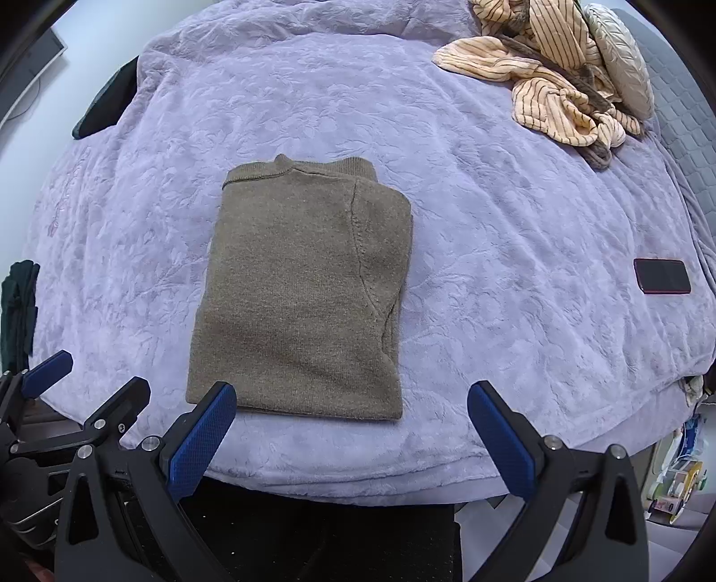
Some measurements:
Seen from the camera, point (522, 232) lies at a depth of 30 cm.
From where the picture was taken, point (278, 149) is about 33 cm away.
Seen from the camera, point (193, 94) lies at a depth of 36 cm.
